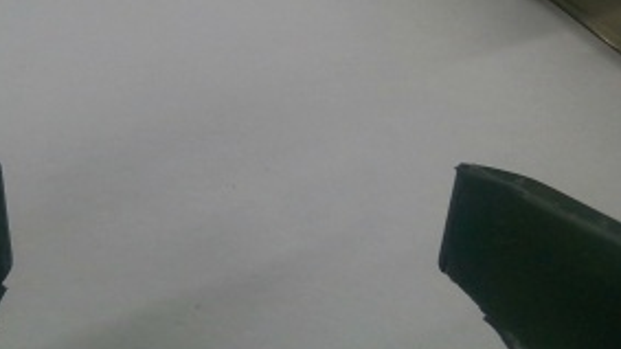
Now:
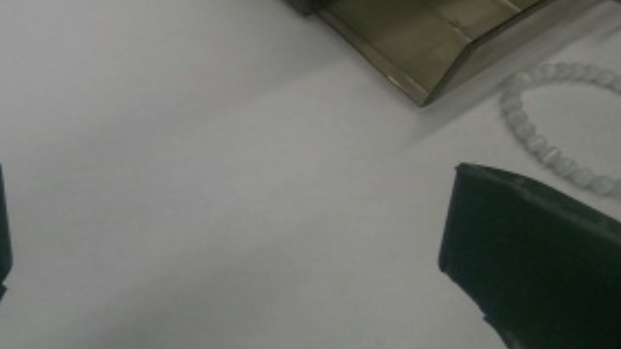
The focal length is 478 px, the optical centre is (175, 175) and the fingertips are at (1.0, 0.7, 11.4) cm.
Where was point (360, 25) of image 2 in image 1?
[584, 1]
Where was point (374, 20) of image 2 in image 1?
out of view
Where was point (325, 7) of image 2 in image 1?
out of view
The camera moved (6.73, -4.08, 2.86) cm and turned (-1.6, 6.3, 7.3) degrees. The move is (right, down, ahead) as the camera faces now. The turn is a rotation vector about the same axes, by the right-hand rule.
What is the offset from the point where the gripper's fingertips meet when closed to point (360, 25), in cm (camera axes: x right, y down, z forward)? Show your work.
In image 1: (584, 1)
Lens distortion: small
With the camera's turn undone = (584, 1) rotated by (1.6, -6.3, -7.3) degrees = (481, -44)
Disparity in x = 481 - 360 = 121 px
Pixels from centre = 481 - 175 = 306 px
Depth = (focal length · move right - pixels from centre · move ahead) / disparity = (478 · 6.73 - 306 · 2.86) / 121 = (3216.94 - 875.16) / 121 = 2341.78 / 121 = 19.4 cm
Right of the camera = (x - centre x) · depth / focal length = (360 - 175) · 19.4 / 478 = 7.5 cm
Down from the camera = (y - centre y) · depth / focal length = (25 - 175) · 19.4 / 478 = -6.1 cm
From the fingertips = (right, down, depth) - fingertips = (7.5, -6.1, 19.4) - (1.0, 0.7, 11.4) = (6.5, -6.8, 8.0) cm
Is that point where the fingertips would close? no
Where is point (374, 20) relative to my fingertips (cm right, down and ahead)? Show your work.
In image 1: out of view, so can't triangulate
Depth by eye ≈ 17.9 cm
Right of the camera = (x - centre x) · depth / focal length = (374 - 175) · 17.9 / 478 = 7.5 cm
Down from the camera = (y - centre y) · depth / focal length = (20 - 175) · 17.9 / 478 = -5.8 cm
From the fingertips = (right, down, depth) - fingertips = (7.5, -5.8, 17.9) - (1.0, 0.7, 11.4) = (6.5, -6.5, 6.5) cm
Is that point where the fingertips would close? no
